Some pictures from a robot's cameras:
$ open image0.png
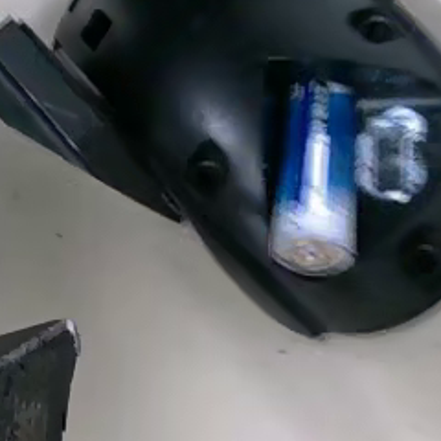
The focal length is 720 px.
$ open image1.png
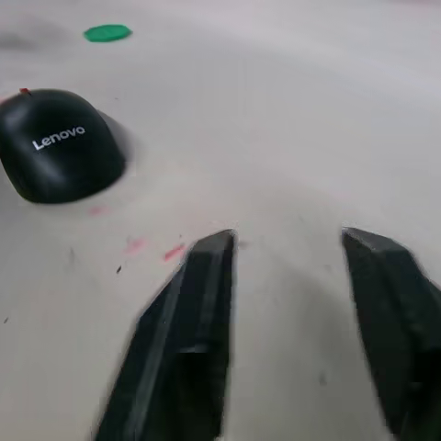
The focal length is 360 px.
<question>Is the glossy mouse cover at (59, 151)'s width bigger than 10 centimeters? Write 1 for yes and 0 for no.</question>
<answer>0</answer>
